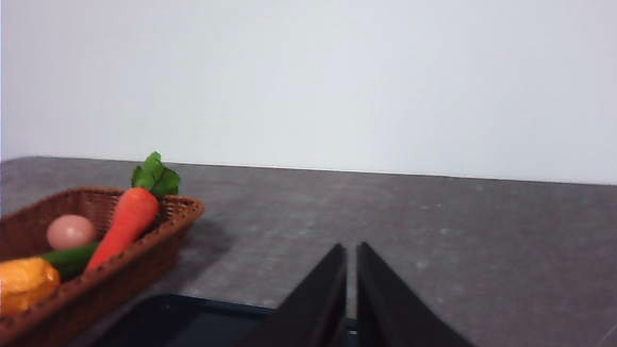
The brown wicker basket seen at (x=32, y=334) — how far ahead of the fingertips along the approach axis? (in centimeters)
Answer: 17.6 cm.
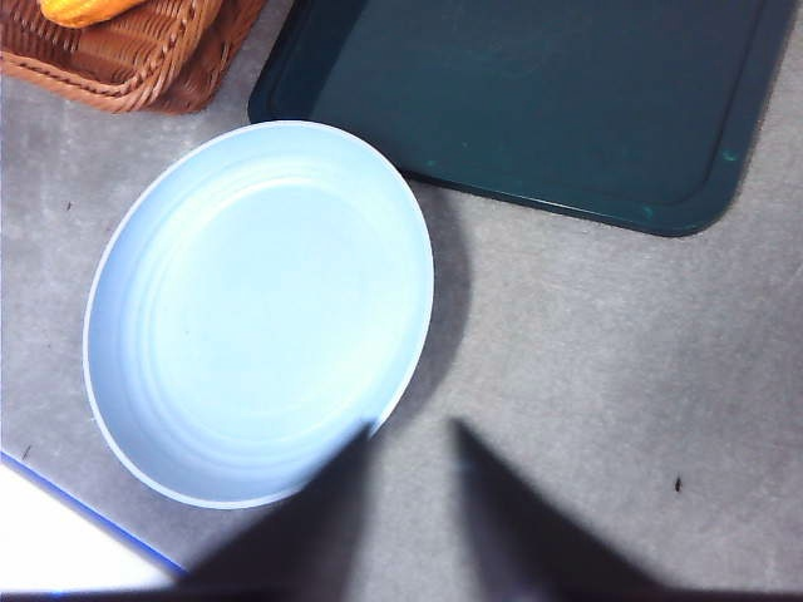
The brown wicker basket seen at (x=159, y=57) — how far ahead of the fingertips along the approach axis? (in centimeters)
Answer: 22.3 cm.
